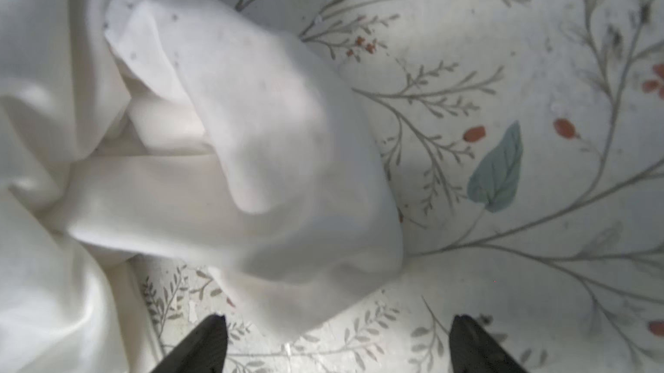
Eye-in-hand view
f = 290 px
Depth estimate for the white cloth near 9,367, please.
Around 10.8 cm.
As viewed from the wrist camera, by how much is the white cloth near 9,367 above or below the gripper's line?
Move 2.4 cm down.
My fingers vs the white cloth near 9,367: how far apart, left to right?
12.2 cm to the left or so.
